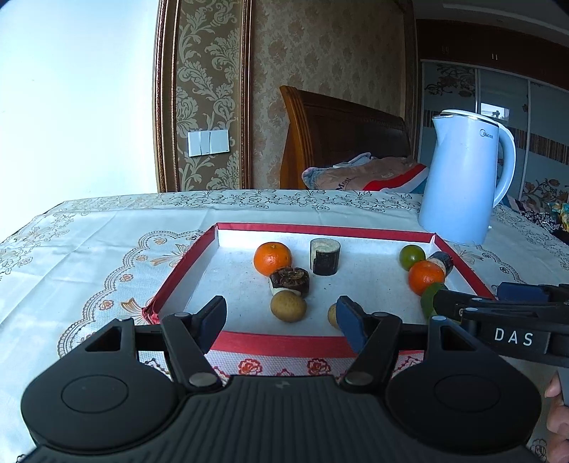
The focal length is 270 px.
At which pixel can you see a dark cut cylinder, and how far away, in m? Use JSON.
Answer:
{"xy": [324, 256], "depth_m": 0.292}

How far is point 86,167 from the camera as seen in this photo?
672 millimetres

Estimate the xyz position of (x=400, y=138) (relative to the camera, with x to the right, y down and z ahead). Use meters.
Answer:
(1.157, -0.953, 2.273)

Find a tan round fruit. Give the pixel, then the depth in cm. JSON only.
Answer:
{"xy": [288, 305], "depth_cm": 22.4}

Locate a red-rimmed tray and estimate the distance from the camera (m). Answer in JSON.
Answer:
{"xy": [285, 344], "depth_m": 0.182}

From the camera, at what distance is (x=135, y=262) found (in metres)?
0.317

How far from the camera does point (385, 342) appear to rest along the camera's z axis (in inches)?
3.05

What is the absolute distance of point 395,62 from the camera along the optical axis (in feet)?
6.698

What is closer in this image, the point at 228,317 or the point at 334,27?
the point at 228,317

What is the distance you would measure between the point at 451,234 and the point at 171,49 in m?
0.948

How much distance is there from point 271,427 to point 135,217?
51.1cm

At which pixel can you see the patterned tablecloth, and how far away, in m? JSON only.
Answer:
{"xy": [89, 256], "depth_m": 0.320}

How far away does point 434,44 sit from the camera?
7.996 ft

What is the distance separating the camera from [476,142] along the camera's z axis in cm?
33.9

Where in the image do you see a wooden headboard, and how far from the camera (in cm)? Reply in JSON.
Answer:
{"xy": [341, 142], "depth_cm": 145.5}

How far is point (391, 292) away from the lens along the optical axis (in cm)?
27.2

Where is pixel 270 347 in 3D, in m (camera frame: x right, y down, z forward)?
(-0.008, 0.082, 0.187)

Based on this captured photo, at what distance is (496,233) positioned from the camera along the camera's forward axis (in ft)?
1.454

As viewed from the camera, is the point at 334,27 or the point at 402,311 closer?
the point at 402,311

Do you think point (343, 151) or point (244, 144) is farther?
point (343, 151)

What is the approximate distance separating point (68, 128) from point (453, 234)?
3.432 feet

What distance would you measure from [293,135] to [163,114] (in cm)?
63.1
